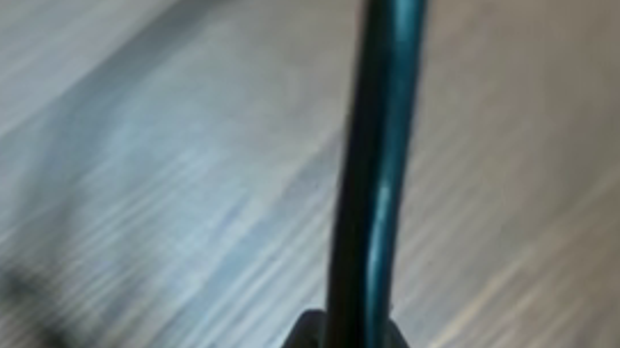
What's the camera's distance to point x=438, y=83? Approx. 41.9 cm
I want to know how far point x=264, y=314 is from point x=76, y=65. Approx. 15.6 cm
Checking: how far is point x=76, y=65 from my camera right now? Approx. 37.8 cm
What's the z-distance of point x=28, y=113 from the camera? Approx. 36.9 cm
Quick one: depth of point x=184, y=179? Approx. 38.0 cm
